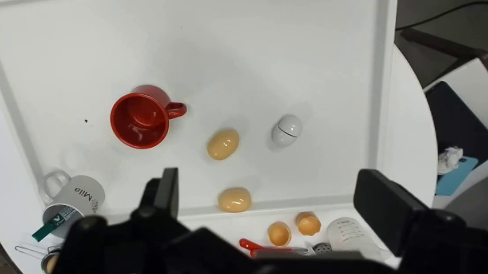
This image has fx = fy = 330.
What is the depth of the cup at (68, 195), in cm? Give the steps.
True size ~ 10.9 cm
Edge pixels: (42, 215), (91, 178)
Size in the image = sqrt((91 - 42)**2 + (215 - 178)**2) = 61 px
Distance from the camera = focal length * true size / size in the image = 330 * 10.9 / 61 = 59.0 cm
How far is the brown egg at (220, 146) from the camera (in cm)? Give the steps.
True size ~ 6.3 cm
Edge pixels: (210, 156), (236, 131)
Size in the image = sqrt((236 - 210)**2 + (156 - 131)**2) = 36 px
Distance from the camera = focal length * true size / size in the image = 330 * 6.3 / 36 = 57.8 cm
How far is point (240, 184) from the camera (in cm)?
63.6
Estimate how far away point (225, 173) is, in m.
0.628
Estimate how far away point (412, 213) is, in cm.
12.3
